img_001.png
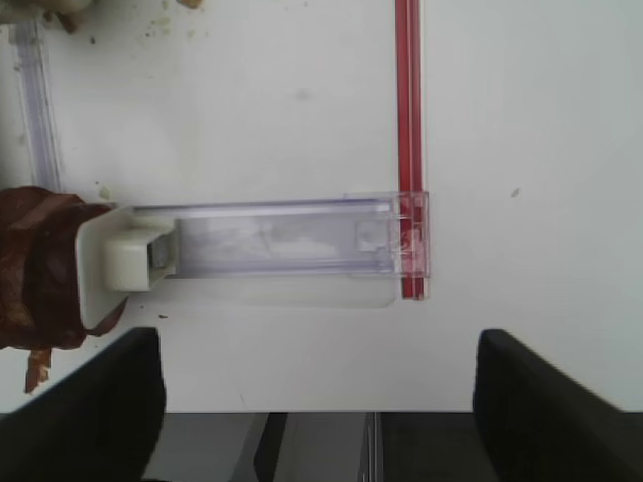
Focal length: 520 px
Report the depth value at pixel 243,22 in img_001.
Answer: 9 in.
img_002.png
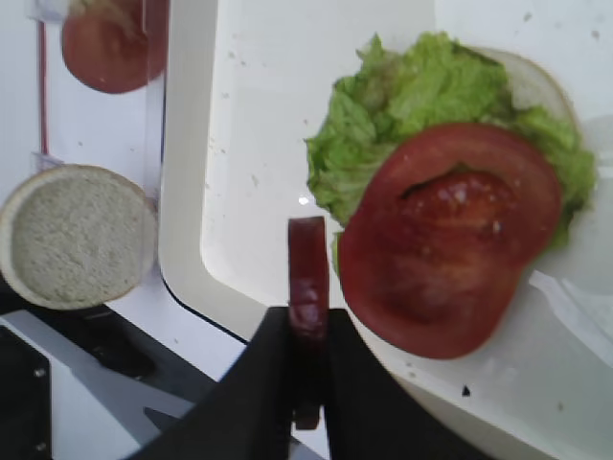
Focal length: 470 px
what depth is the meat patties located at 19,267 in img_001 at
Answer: 7 in.
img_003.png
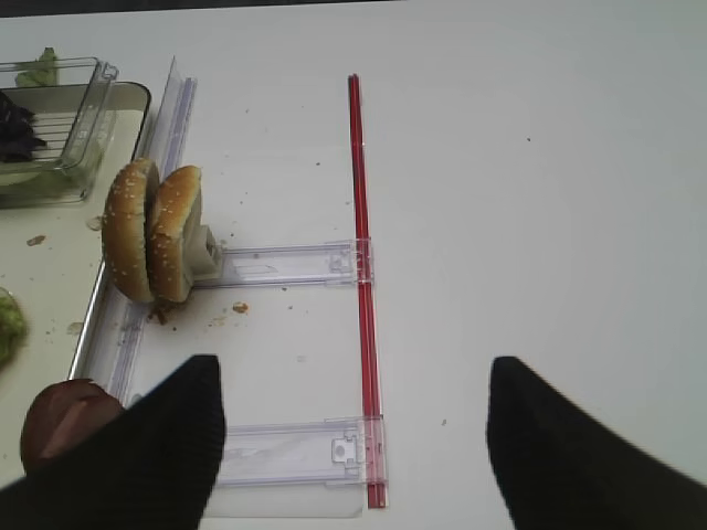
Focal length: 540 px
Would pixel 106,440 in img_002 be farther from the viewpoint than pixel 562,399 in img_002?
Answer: Yes.
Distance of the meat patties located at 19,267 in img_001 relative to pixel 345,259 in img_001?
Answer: 5 in.
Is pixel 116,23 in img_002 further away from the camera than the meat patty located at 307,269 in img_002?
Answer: Yes.
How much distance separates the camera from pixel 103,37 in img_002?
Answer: 9 in.
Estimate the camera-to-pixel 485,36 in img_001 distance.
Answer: 8 in.
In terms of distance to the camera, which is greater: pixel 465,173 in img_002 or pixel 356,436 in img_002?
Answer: Pixel 465,173 in img_002.
